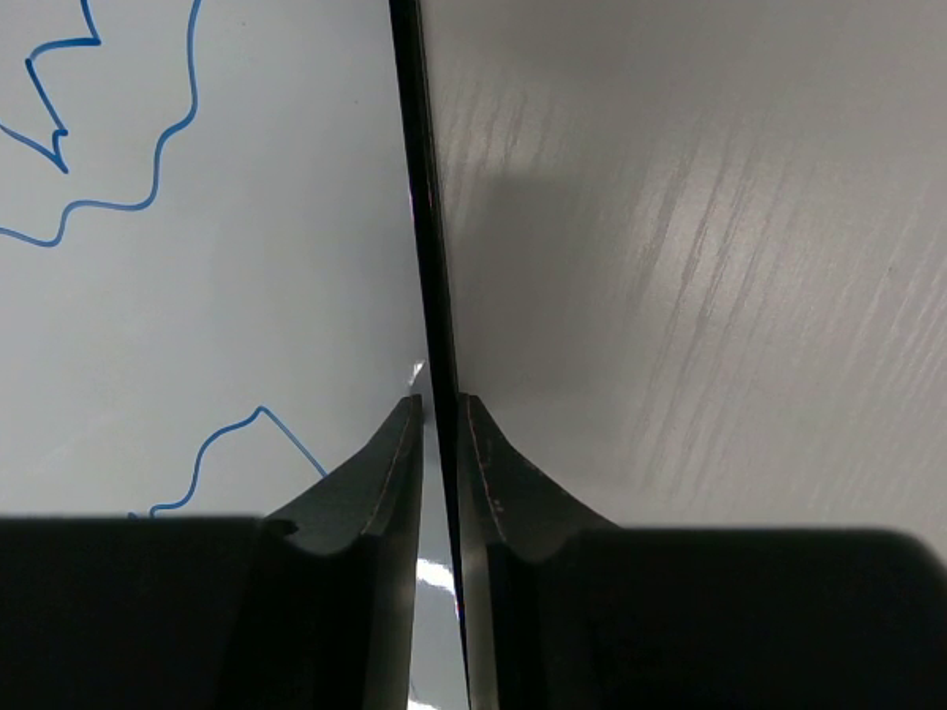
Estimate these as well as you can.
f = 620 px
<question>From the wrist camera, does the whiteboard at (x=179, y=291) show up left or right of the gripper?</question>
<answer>Left</answer>
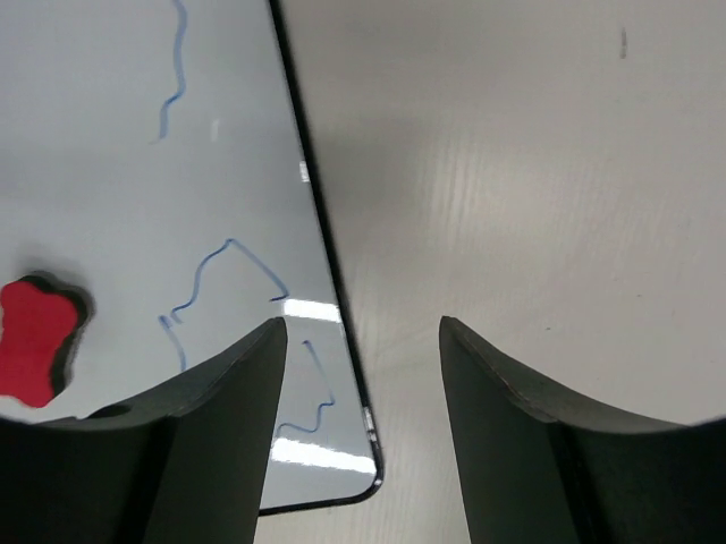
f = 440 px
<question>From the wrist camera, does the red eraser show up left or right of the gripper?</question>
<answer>Left</answer>
